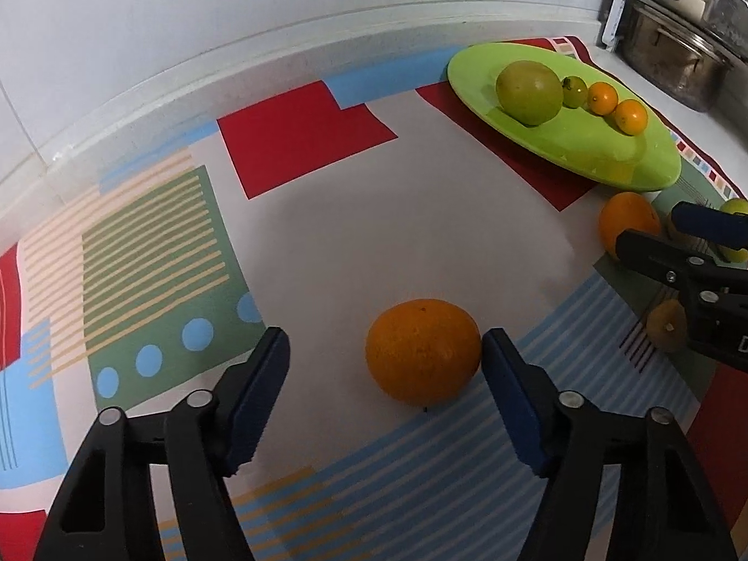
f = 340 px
<question>In top-left-origin pixel coordinates, is the y of the orange located at [423, 344] minus the y of the yellow-green fruit located at [526, 87] positive or negative?
(a) negative
(b) positive</question>
<answer>(b) positive</answer>
<question>Suppose a fan blew on the yellow-green fruit located at [526, 87] from the side that faces the centre of the picture. Which way would it get pushed, right or left?
(a) left
(b) right</question>
<answer>(b) right</answer>
